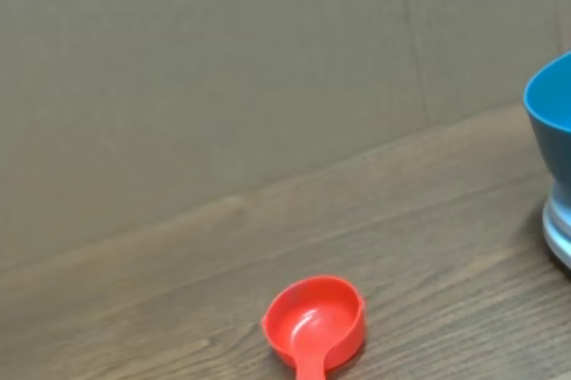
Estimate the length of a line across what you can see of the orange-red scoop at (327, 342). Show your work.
Real size ~ 5.2 cm
Edge pixels: (282, 358), (364, 329)
Apparent size = sqrt((364 - 282)**2 + (358 - 329)**2) = 87 px
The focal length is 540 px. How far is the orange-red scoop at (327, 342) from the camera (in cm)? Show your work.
Distance = focal length * real size / apparent size = 540 * 5.2 / 87 = 32.3 cm
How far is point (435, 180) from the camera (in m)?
0.490
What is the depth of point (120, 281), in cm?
53.3
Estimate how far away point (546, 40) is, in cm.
54.8
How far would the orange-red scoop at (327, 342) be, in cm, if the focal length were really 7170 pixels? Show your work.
Distance = focal length * real size / apparent size = 7170 * 5.2 / 87 = 428.6 cm
